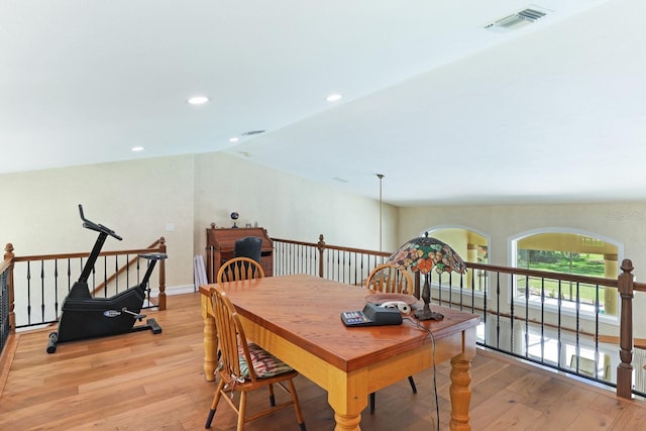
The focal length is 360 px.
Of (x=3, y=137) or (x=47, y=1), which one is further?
(x=3, y=137)

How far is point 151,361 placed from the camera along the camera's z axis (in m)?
3.17

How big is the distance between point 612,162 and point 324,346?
445cm

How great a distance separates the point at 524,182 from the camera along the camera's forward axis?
5465mm

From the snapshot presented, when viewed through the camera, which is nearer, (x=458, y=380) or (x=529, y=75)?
(x=458, y=380)

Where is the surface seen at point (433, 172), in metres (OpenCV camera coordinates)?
(1.75, -0.69, 5.67)

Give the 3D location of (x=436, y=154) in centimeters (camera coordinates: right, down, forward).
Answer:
(155, -83, 489)

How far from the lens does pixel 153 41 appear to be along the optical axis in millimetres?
1462

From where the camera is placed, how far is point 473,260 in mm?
8477

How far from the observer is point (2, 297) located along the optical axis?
3.22 m

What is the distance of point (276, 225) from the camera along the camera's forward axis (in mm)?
7535

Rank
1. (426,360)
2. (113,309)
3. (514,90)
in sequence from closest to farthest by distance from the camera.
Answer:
(426,360)
(514,90)
(113,309)

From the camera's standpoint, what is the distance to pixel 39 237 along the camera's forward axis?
4.96 meters

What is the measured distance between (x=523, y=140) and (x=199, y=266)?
5.21 meters

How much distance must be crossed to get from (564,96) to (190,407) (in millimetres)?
3809

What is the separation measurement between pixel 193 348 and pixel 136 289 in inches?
39.7

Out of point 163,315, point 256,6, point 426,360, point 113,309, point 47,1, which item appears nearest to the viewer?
point 47,1

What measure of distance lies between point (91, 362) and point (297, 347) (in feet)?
8.13

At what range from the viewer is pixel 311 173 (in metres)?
7.29

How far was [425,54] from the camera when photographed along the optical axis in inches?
91.7

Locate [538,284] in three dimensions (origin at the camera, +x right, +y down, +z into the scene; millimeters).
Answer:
(4769, 1519, 7934)

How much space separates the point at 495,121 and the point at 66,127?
3.82 m

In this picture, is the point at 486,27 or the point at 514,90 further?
the point at 514,90
